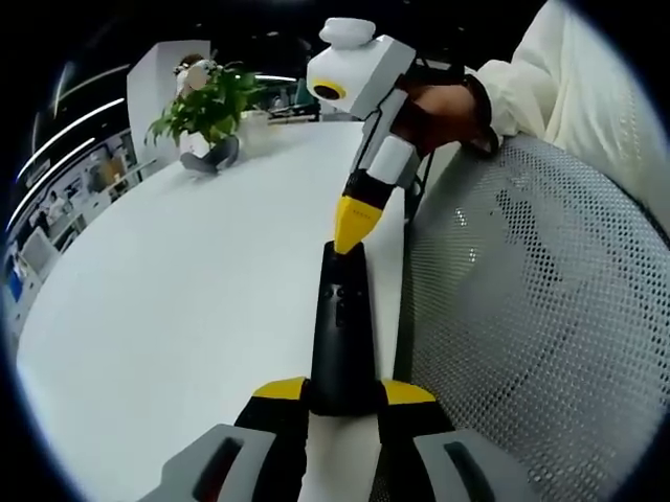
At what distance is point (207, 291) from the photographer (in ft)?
0.58

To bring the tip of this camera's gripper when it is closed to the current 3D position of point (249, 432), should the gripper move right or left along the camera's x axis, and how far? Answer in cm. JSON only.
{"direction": "left", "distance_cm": 3.3}

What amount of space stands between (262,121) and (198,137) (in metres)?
0.20

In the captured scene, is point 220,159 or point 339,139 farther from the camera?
point 339,139

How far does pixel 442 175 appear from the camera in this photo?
0.22m

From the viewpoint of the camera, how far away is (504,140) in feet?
0.46

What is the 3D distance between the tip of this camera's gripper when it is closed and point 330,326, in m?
0.02

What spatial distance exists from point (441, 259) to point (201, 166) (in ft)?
1.76

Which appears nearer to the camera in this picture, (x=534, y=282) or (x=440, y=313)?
(x=534, y=282)

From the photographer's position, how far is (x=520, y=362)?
0.285 ft

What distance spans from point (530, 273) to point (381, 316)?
11.0 centimetres

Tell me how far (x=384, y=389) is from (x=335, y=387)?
2.8cm

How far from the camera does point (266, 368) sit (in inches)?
5.06

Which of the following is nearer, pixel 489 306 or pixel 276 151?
pixel 489 306

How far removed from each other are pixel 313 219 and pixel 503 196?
0.21m

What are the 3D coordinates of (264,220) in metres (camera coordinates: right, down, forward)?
(-0.105, -0.062, 0.266)

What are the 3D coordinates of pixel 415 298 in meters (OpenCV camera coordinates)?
(0.061, 0.027, 0.189)

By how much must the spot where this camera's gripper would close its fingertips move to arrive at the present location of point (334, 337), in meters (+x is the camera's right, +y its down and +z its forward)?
(-0.005, -0.008, 0.006)

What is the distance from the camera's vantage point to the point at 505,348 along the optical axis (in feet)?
0.33

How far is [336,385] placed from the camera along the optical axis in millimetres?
110

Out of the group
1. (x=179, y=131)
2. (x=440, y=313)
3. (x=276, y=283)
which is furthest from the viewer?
(x=179, y=131)

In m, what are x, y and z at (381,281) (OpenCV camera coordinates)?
(0.030, 0.012, 0.184)

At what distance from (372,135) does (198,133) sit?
0.60m

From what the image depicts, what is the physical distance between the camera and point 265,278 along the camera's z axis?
190 mm

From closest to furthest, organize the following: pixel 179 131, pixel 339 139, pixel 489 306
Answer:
pixel 489 306 < pixel 179 131 < pixel 339 139

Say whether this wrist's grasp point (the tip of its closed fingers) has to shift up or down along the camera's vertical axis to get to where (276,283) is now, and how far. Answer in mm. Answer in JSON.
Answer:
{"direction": "up", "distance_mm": 37}

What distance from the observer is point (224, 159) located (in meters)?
0.48
